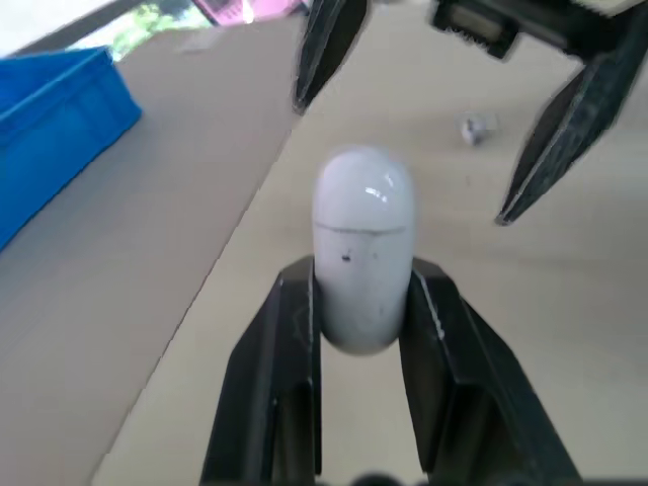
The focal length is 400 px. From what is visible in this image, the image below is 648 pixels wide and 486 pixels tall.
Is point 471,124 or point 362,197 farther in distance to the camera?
point 471,124

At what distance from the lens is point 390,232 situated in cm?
7.1

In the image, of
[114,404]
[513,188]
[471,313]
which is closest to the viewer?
[471,313]

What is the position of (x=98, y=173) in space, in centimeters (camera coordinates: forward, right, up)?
(41.6, -23.7, 7.2)

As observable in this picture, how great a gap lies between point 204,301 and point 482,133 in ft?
0.761

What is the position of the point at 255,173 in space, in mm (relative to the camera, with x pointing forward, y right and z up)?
(337, -58, 57)

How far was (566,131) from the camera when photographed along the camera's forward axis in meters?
0.113

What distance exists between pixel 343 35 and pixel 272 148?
0.234 metres

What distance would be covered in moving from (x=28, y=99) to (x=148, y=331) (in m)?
0.278

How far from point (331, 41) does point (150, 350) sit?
0.645ft

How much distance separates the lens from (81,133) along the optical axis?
41.5cm

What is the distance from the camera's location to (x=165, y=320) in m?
0.247

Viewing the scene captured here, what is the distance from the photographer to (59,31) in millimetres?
734

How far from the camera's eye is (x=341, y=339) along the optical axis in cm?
8.0

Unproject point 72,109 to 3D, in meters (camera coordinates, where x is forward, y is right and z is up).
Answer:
(0.406, -0.259, 0.135)

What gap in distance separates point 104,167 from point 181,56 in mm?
269

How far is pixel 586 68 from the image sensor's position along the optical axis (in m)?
0.120

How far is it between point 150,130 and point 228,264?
0.902 feet

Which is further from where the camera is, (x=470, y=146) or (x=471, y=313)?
(x=470, y=146)

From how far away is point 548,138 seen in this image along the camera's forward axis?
4.52 inches

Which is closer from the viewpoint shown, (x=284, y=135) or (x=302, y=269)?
(x=302, y=269)

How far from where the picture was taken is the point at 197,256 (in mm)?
282

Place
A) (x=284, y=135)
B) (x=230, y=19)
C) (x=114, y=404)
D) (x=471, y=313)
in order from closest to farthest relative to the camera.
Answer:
(x=471, y=313), (x=114, y=404), (x=284, y=135), (x=230, y=19)
